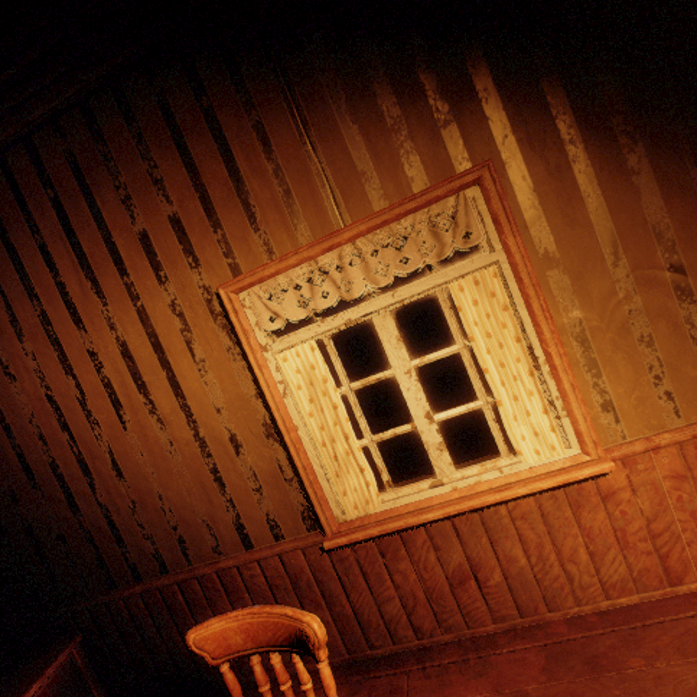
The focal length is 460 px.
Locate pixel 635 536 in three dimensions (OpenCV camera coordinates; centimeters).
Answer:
(150, 98, 256)

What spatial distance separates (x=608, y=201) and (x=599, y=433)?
1171mm

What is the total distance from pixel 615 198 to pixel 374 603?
8.48ft

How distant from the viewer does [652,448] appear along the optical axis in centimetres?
246

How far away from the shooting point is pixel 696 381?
7.94 feet

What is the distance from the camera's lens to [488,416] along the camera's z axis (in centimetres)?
260

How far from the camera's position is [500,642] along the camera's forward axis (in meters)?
2.68

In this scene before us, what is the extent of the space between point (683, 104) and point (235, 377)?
2591 millimetres

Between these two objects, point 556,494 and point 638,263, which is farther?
point 556,494

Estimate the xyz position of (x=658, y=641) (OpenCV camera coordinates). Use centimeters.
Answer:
(149, 141, 237)

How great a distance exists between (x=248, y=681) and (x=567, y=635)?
2.03 m

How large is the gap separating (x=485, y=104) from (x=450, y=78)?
0.21m

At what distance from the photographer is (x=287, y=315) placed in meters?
2.55

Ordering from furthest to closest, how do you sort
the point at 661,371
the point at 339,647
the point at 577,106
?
the point at 339,647, the point at 661,371, the point at 577,106

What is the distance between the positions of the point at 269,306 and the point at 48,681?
9.29 ft

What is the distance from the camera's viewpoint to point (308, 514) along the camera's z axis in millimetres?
2833

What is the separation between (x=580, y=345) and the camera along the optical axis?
2.46m

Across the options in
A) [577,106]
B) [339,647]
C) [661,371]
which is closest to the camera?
[577,106]

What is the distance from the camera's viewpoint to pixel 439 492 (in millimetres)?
2643

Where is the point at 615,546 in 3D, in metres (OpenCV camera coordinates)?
(1.41, 1.05, 2.58)

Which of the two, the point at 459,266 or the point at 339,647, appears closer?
the point at 459,266

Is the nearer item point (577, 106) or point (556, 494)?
point (577, 106)

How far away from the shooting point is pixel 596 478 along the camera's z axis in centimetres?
253
